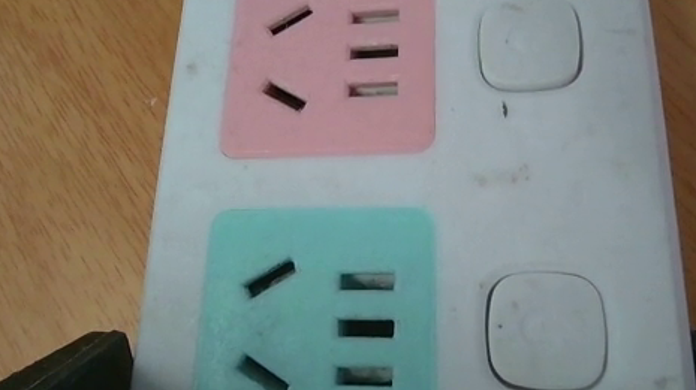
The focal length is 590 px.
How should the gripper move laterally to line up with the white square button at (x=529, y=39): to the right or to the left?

right

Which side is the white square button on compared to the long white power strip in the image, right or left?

right

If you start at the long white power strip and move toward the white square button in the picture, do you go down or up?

up

